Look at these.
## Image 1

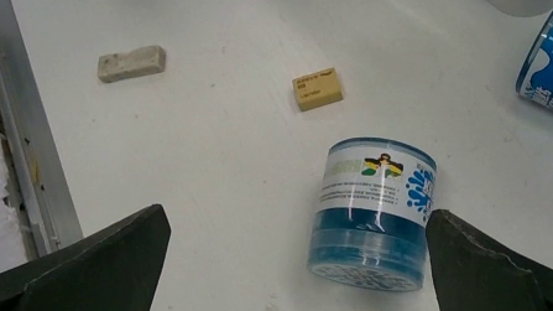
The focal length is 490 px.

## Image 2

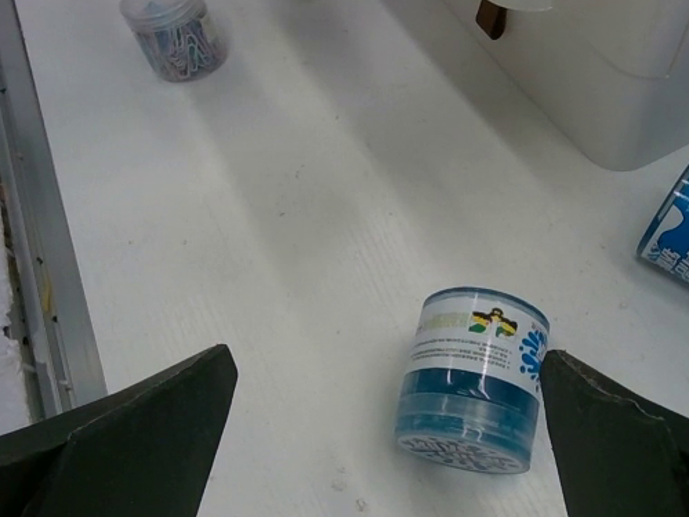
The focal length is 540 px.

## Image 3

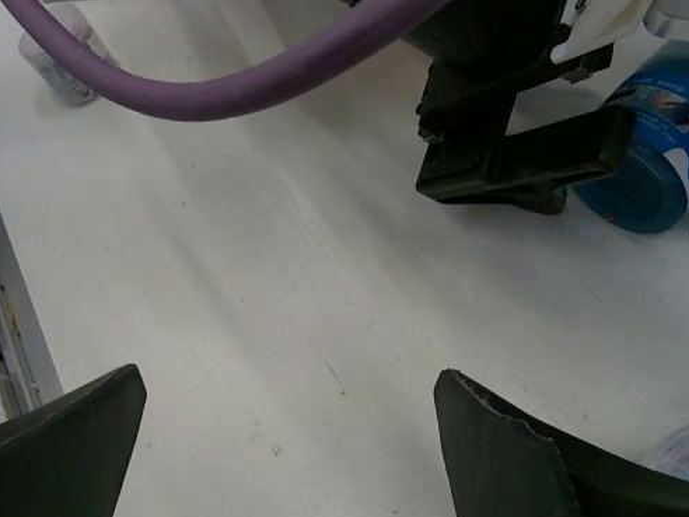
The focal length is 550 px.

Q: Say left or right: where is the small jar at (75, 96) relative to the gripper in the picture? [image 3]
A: left
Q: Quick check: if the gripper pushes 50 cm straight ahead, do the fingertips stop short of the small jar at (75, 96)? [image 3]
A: no
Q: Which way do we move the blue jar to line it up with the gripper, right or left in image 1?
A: left
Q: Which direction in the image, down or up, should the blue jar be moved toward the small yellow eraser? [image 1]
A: up
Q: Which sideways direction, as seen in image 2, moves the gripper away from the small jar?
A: right
